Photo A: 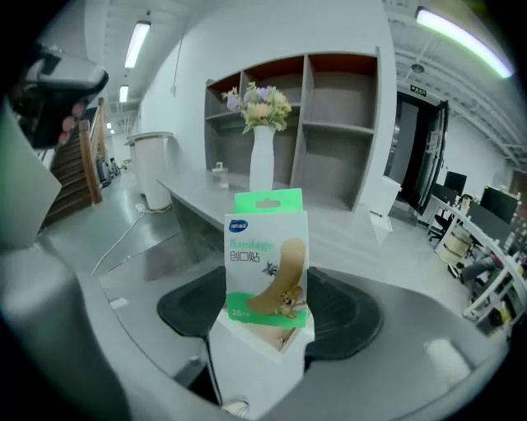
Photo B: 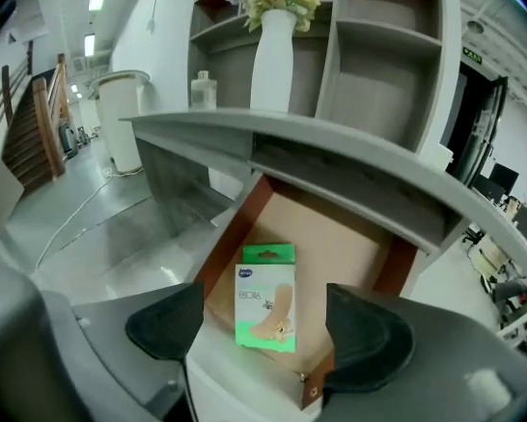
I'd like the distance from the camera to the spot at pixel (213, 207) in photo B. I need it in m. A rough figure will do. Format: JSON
{"answer_m": 0.69}

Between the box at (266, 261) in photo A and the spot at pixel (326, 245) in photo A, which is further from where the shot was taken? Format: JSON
{"answer": "spot at pixel (326, 245) in photo A"}

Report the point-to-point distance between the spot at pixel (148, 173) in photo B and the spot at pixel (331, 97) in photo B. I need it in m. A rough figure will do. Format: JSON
{"answer_m": 0.76}

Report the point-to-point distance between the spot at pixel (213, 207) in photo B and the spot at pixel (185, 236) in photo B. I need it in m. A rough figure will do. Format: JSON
{"answer_m": 0.37}

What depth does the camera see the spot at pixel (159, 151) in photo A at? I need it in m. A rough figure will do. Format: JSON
{"answer_m": 0.91}

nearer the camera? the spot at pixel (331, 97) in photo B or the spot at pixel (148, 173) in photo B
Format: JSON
{"answer": "spot at pixel (331, 97) in photo B"}

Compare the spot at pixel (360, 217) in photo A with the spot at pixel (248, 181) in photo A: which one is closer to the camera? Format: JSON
{"answer": "spot at pixel (360, 217) in photo A"}

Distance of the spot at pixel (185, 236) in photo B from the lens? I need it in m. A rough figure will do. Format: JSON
{"answer_m": 0.87}

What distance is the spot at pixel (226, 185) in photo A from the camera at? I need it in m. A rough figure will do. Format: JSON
{"answer_m": 0.51}

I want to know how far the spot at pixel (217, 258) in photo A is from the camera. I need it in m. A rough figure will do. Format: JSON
{"answer_m": 0.96}

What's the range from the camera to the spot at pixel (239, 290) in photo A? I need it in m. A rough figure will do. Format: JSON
{"answer_m": 0.09}

